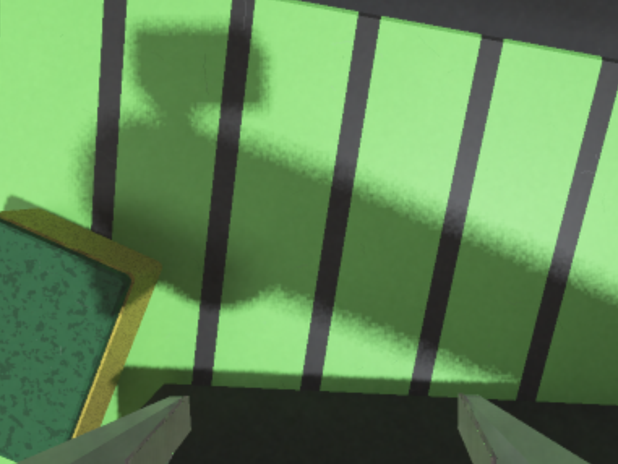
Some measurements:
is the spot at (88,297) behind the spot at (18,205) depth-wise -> No.
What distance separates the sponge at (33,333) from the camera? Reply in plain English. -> Approximately 0.193m.
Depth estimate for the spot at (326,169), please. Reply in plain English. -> Roughly 0.211m from the viewpoint.
